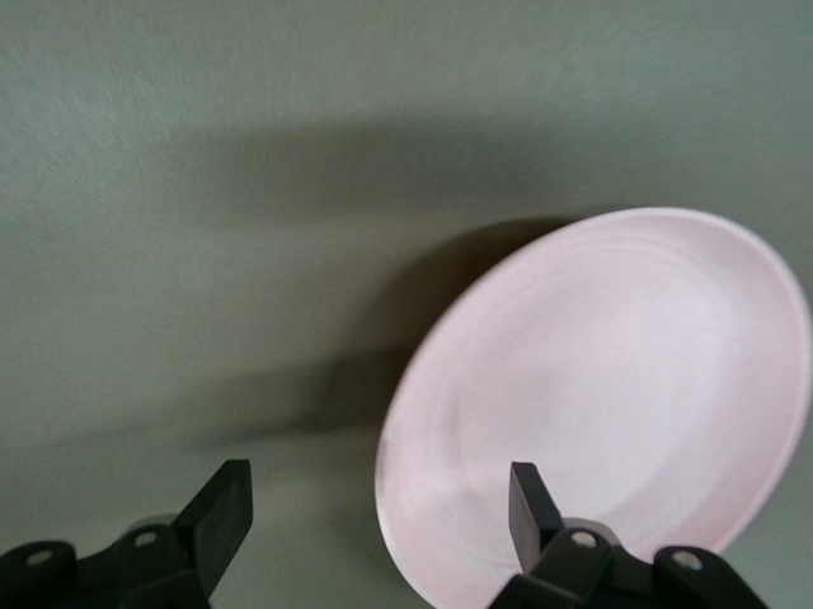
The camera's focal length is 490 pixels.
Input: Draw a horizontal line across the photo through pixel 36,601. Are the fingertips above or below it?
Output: above
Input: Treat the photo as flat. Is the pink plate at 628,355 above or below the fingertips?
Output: above
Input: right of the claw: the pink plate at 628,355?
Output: yes
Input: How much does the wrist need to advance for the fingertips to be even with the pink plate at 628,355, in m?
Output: 0.072m
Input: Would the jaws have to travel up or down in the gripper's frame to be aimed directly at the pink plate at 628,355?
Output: up
